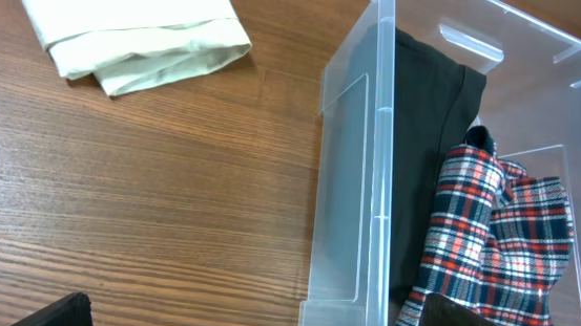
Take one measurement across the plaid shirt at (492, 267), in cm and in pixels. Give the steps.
Physical size: about 13.3 cm
Edge pixels: (424, 246), (553, 286)
Size in pixels = sqrt((553 - 424)^2 + (286 - 246)^2) = 135 px
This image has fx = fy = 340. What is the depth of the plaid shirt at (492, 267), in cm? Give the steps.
Distance = focal length * physical size / size in pixels = 340 * 13.3 / 135 = 33.5 cm
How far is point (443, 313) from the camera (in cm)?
8.4
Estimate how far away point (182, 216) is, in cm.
31.3
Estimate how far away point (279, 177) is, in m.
0.353
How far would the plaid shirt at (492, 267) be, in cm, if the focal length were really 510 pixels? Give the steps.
Distance = focal length * physical size / size in pixels = 510 * 13.3 / 135 = 50.2 cm
